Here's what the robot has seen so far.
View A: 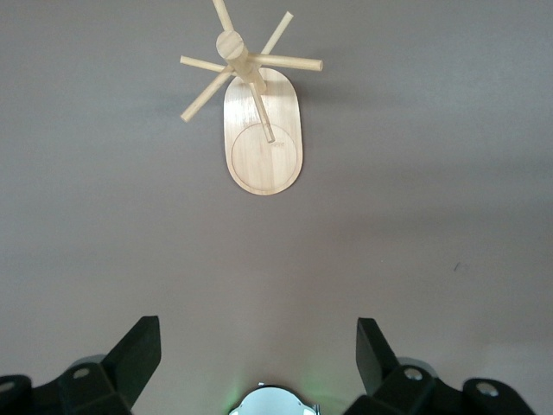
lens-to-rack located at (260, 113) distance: 42.7 cm
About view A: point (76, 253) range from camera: 66.2 cm
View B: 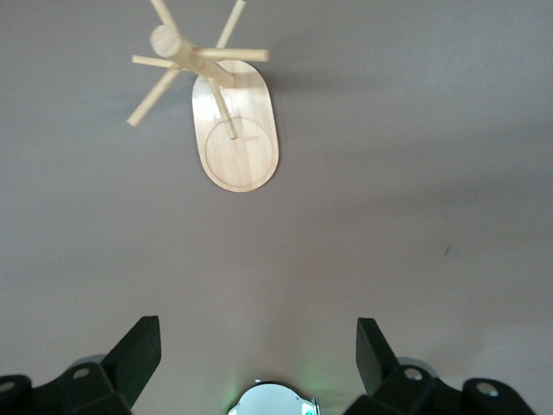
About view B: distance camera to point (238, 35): 54.0 cm
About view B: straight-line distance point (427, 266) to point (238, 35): 52.9 cm
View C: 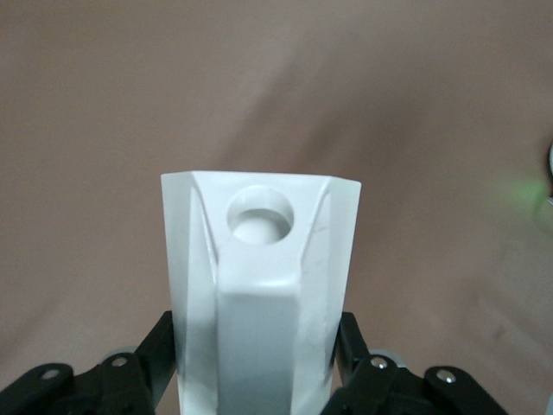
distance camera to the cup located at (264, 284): 10.5 cm
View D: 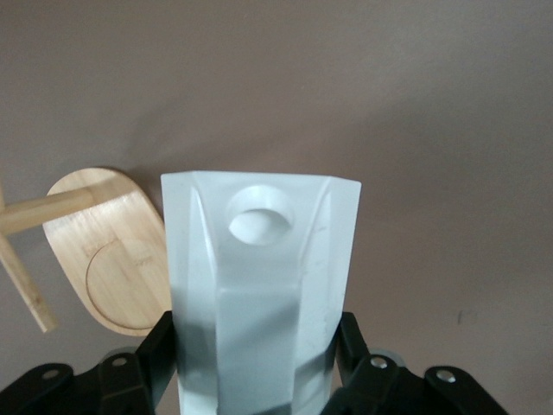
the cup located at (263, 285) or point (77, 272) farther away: point (77, 272)
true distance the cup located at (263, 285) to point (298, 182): 3.9 cm
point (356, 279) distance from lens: 42.9 cm
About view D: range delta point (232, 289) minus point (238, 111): -27.9 cm
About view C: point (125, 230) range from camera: 51.5 cm
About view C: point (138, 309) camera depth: 51.3 cm
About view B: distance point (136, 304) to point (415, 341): 56.8 cm
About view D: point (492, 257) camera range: 42.9 cm
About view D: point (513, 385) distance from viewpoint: 46.4 cm
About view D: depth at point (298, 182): 12.2 cm
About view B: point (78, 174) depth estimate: 60.5 cm
